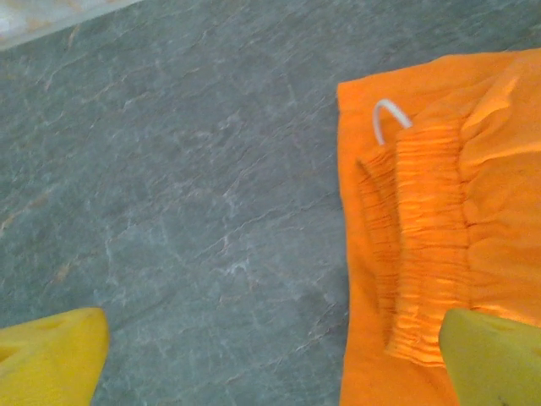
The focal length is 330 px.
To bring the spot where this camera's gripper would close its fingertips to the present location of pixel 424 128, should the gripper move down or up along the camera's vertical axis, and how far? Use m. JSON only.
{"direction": "up", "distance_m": 0.081}

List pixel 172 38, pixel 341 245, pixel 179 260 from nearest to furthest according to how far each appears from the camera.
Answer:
pixel 341 245, pixel 179 260, pixel 172 38

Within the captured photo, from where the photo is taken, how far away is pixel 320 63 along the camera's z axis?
350 millimetres

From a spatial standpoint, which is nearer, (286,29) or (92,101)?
(286,29)

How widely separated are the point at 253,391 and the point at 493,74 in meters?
0.334

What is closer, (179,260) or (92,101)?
(179,260)

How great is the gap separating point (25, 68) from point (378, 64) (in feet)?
1.555

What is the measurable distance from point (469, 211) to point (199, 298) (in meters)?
0.242

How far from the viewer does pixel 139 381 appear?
314 mm

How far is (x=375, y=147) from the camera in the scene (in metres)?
0.257

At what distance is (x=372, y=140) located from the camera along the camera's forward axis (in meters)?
0.287

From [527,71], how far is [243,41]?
0.923 feet

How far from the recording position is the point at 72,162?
39.9 centimetres

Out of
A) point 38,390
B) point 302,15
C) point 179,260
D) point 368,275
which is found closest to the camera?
point 38,390

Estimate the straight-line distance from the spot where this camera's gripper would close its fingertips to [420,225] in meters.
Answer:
0.142

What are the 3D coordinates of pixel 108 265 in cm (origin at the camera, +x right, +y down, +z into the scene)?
(-17.7, 7.0, 35.2)

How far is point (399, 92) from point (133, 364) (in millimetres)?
356

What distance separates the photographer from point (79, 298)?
0.351m

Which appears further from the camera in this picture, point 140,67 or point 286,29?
point 140,67

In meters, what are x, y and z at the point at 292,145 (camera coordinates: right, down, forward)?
(0.019, -0.055, 0.335)

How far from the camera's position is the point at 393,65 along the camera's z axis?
33.0 centimetres

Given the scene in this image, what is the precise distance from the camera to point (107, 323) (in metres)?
0.336

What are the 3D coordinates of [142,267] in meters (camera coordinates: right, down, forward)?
(-0.137, 0.070, 0.342)

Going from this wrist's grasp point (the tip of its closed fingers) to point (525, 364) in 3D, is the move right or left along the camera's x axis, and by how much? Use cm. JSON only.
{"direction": "right", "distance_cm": 4.9}

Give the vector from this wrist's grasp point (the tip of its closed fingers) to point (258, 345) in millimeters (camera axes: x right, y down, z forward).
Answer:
(-15, 96, 203)

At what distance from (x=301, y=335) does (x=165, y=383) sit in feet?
0.454

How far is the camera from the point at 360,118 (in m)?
0.298
